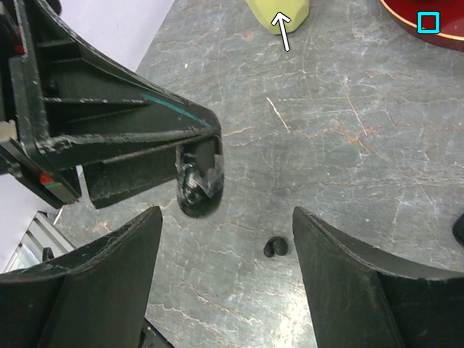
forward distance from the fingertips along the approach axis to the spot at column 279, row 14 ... 32.2 cm
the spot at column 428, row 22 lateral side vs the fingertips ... right
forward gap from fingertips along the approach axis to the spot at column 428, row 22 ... 23.7 cm
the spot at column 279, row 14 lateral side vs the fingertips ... right
